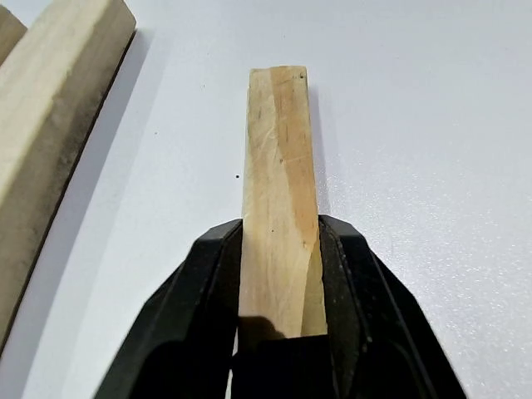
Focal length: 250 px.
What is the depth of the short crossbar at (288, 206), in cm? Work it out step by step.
Actual size ≈ 3.0 cm
Opposite edges: (242, 208), (316, 205)
Size in the image = √((316 - 242)² + (208 - 205)²) = 74 px
Depth = focal length · actual size / size in the image = 250 · 3.0 / 74 = 10.1 cm
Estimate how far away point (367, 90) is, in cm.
14.6
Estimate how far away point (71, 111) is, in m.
0.138
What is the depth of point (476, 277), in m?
0.099
